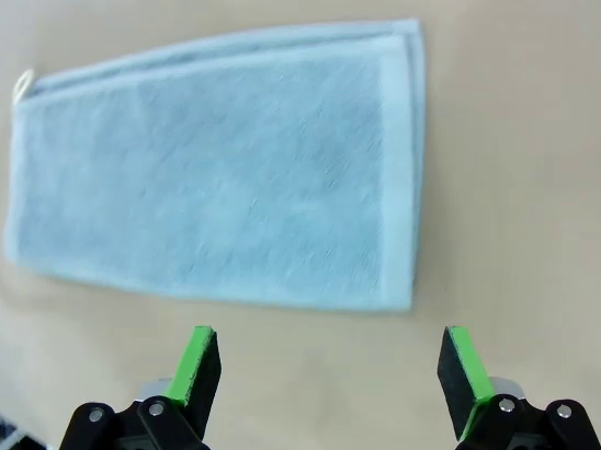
Question: Can you tell how far the point at <112, 252> is from the camera? Round it. Answer in a sentence.
Answer: From where the picture was taken, the point at <112, 252> is about 30cm away.

Question: The point at <254, 169> or the point at <450, 53>, farther from camera? Answer in a sentence.
Answer: Of the point at <254, 169> and the point at <450, 53>, the one farther from the camera is the point at <254, 169>.

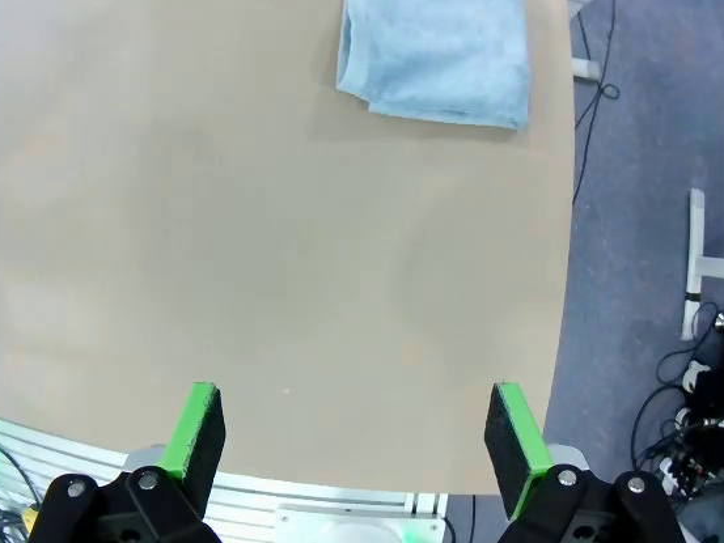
Question: Can you tell how far the point at <161, 490> is from the camera? Round it. Answer in a sentence.
Answer: From where the picture was taken, the point at <161, 490> is about 9cm away.

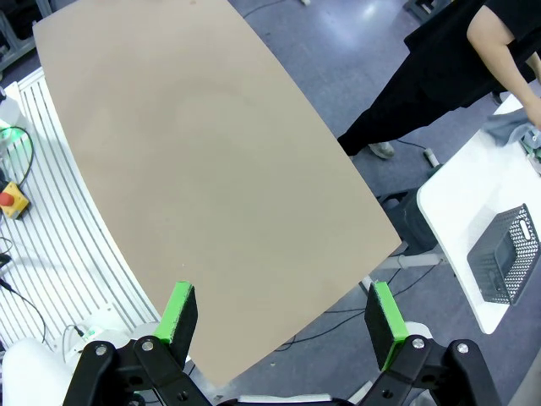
Question: Can you tell how far the point at <439, 268> is from the camera? Round it. Answer in a sentence.
Answer: From where the picture was taken, the point at <439, 268> is about 184cm away.

